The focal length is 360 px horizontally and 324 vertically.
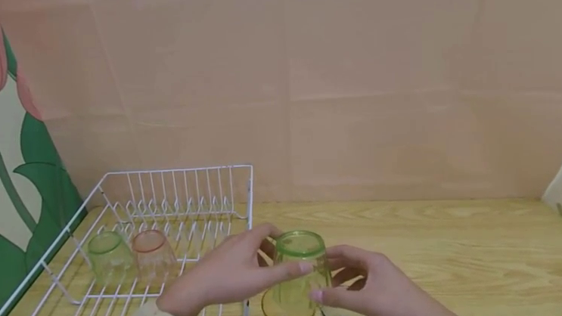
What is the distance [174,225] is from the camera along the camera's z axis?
755 mm

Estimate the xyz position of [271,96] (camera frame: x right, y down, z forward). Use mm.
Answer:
(-19, -127, 675)

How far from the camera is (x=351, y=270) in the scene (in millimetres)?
460

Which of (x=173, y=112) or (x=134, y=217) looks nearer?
(x=173, y=112)

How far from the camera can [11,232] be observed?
582mm

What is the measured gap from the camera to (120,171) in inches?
30.36

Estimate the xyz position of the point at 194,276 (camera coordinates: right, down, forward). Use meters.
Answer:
(-0.083, 0.126, 0.341)

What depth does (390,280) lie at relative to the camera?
38.9cm

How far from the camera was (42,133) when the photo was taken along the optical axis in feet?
2.263

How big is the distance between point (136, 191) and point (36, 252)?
229mm

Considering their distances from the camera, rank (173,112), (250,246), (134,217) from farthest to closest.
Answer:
(134,217), (173,112), (250,246)

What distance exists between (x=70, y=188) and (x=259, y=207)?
435mm

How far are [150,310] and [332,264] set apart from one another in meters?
0.230

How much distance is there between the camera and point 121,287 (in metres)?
0.596

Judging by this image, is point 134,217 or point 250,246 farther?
point 134,217

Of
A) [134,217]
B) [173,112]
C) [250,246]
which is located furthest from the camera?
[134,217]

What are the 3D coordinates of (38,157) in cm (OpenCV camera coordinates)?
(-48.3, 0.0, 67.0)

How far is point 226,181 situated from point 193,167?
0.263ft

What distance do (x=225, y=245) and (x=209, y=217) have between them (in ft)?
1.359

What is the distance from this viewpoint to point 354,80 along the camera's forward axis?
0.663m

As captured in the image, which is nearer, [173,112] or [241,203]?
[173,112]

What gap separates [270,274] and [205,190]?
1.492 feet

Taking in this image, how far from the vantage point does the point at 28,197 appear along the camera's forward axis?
0.632 m
